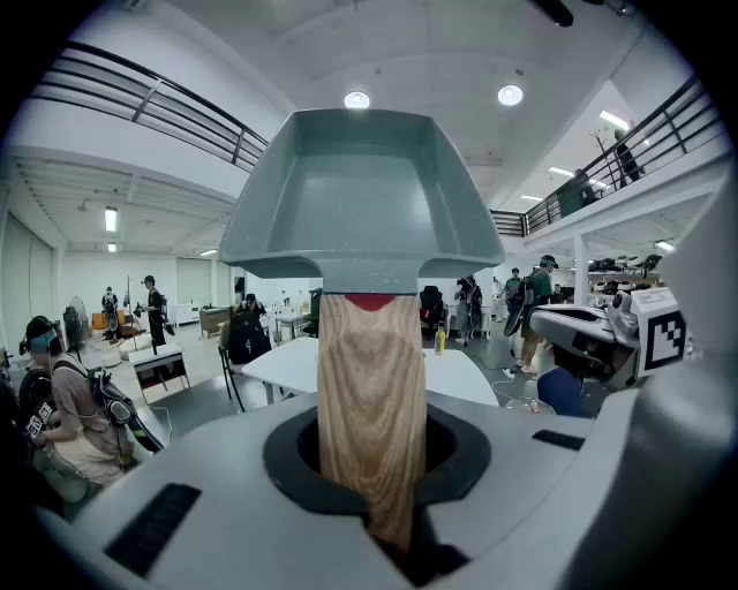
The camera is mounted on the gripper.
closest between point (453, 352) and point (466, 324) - Point (453, 352)
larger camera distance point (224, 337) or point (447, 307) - Point (447, 307)
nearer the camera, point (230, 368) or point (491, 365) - Point (230, 368)
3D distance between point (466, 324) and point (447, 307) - 57 cm
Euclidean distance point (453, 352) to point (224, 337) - 189 cm
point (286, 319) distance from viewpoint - 314 cm
